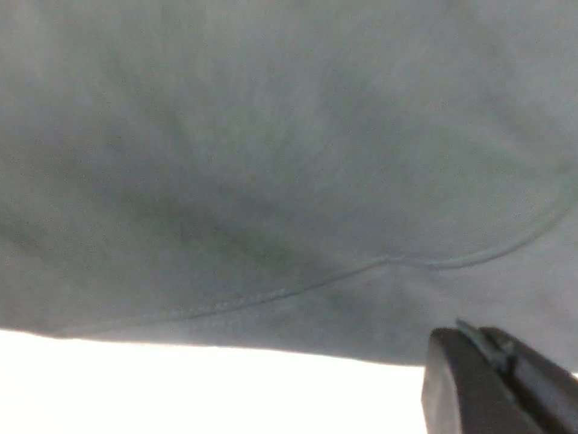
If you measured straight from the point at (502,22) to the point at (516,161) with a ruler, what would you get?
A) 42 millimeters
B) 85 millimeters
A) 42 millimeters
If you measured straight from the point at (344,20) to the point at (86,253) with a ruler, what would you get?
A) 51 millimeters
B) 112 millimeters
B) 112 millimeters
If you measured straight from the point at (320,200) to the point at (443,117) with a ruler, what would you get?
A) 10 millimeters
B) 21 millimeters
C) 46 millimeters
C) 46 millimeters
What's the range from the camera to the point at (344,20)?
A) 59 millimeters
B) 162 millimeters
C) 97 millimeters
B) 162 millimeters
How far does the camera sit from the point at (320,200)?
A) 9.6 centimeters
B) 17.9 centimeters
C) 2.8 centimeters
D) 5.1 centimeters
B) 17.9 centimeters
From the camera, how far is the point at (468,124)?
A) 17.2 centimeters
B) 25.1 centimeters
A) 17.2 centimeters
